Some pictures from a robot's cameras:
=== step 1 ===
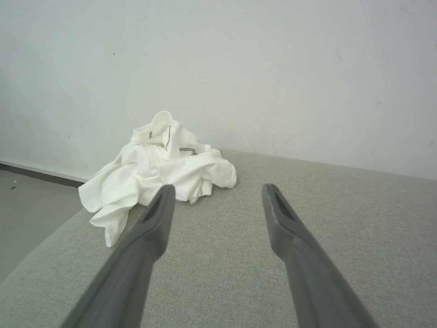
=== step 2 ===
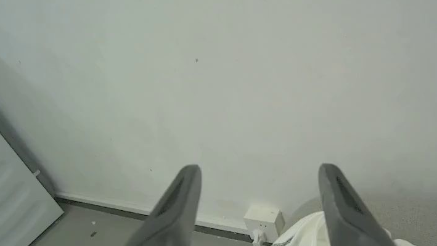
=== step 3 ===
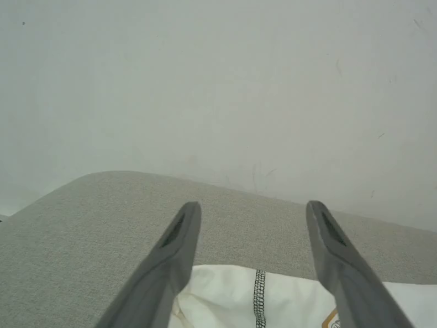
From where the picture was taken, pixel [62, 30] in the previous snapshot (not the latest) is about 31 inches away.
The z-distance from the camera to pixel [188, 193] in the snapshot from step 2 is 4 inches.
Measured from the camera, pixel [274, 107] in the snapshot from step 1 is 24 inches away.
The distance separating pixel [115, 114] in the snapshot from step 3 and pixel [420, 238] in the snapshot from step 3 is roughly 25 inches.
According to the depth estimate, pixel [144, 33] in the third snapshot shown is 21 inches from the camera.
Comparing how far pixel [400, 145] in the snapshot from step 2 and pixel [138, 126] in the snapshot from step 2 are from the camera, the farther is pixel [138, 126] in the snapshot from step 2.
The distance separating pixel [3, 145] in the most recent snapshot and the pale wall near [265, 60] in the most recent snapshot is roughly 27 inches.
